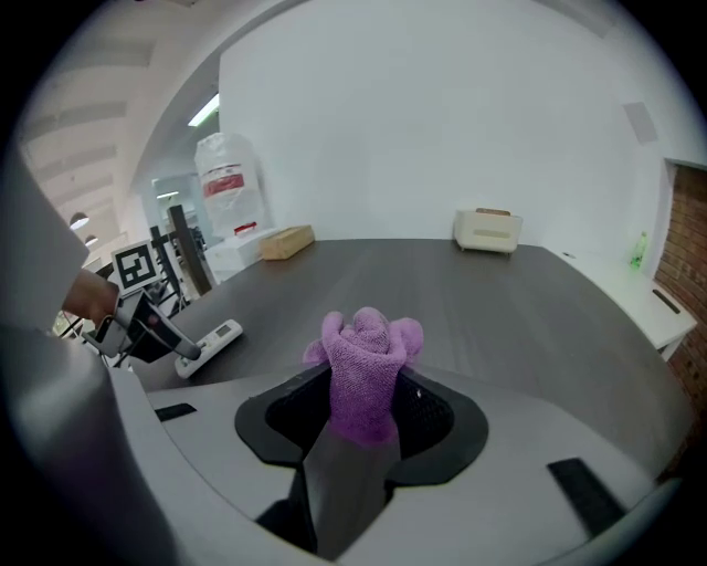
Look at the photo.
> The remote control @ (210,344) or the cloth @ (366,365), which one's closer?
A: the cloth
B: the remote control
A: the cloth
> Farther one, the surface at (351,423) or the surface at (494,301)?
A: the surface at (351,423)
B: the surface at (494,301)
B: the surface at (494,301)
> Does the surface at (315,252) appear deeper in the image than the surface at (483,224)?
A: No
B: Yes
B: Yes
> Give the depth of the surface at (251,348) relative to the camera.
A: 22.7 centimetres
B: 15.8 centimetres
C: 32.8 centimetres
A: 22.7 centimetres
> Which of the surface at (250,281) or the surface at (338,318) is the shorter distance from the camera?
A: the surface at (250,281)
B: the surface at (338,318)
B: the surface at (338,318)
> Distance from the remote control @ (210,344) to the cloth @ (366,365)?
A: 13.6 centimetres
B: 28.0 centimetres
B: 28.0 centimetres
